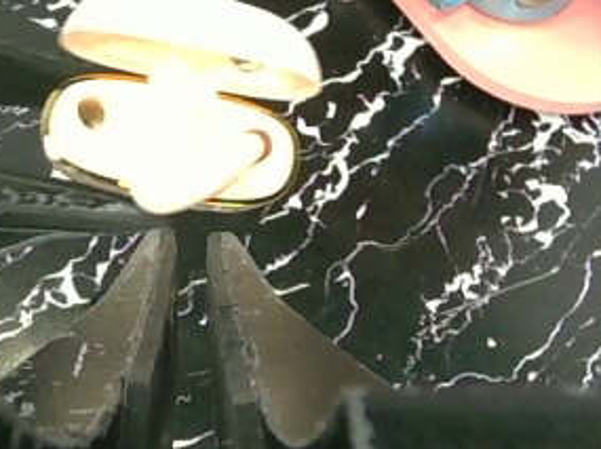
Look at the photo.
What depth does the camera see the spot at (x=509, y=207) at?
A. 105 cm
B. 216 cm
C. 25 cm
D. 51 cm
D

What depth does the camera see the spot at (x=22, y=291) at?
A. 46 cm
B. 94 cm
A

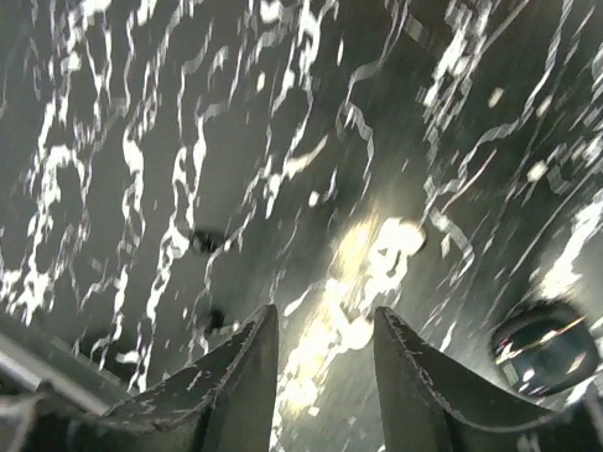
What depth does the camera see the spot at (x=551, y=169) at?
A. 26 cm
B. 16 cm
A

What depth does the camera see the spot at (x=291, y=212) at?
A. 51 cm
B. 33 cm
B

